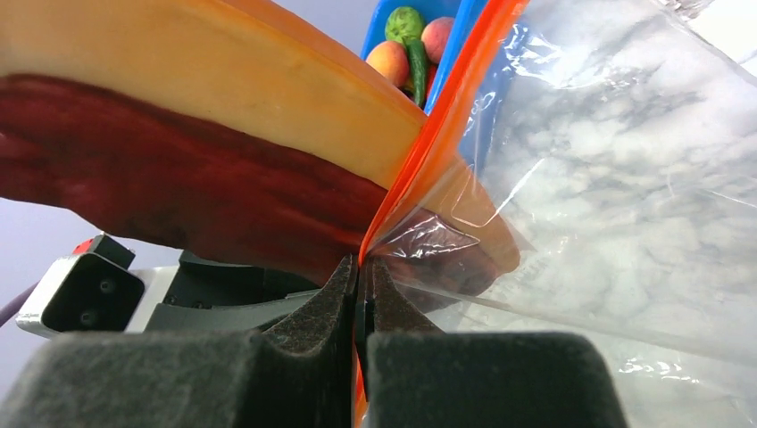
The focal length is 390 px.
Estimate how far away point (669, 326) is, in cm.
30.5
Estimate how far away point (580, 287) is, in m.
0.378
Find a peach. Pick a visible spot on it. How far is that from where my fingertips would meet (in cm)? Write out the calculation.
Where the fingertips would meet: at (363, 264), depth ≈ 14.9 cm
Peach: at (387, 57), depth ≈ 59.8 cm
Forward = object depth - fingertip depth = 59.8 - 14.9 = 44.9 cm
Right of the fingertips ≈ 1.7 cm
Down from the fingertips ≈ -26.5 cm
Distance = sqrt(forward^2 + right^2 + down^2) = sqrt(44.9^2 + 1.7^2 + (-26.5)^2) = 52.2 cm
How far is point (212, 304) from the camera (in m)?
0.210
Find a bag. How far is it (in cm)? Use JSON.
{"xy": [600, 106], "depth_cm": 39.9}
